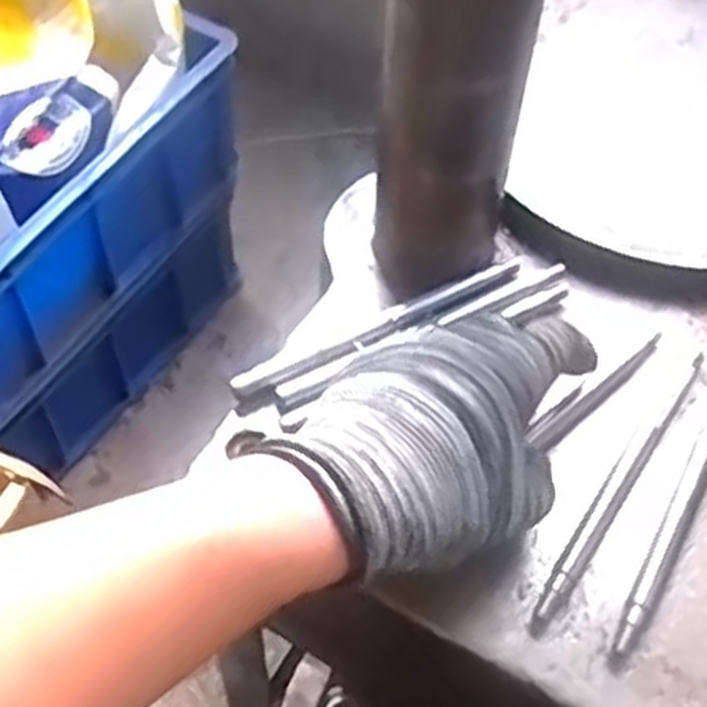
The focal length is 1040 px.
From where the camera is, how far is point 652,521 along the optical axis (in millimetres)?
462

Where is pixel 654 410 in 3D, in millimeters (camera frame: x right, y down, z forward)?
(144, 27, 498)

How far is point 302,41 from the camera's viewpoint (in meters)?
1.343

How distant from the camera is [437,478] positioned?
1.260ft

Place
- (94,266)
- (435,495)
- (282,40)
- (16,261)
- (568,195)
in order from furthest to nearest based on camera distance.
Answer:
(282,40), (94,266), (16,261), (568,195), (435,495)

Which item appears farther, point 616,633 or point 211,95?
point 211,95

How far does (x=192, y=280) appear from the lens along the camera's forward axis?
0.997 meters

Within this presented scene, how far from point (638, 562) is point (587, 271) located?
0.165 m

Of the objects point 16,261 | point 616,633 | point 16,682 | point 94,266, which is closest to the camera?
point 16,682

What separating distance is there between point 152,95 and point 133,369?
0.257 m

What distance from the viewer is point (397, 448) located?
15.29 inches

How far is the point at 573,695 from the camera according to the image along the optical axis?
1.390ft

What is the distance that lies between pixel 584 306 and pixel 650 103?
0.143 meters

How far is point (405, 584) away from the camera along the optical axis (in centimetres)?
44.8

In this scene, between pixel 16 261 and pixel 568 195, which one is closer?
pixel 568 195

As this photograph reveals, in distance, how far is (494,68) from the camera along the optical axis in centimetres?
43.6

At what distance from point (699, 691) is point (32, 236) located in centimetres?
56.2

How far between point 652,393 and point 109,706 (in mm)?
297

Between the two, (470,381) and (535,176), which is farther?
(535,176)

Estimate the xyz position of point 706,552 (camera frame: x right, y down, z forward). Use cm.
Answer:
(15.8, 8.9, 46.1)

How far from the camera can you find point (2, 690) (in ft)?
1.031

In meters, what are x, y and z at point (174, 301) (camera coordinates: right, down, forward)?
(-0.170, -0.049, 0.986)

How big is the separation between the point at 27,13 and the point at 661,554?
717mm
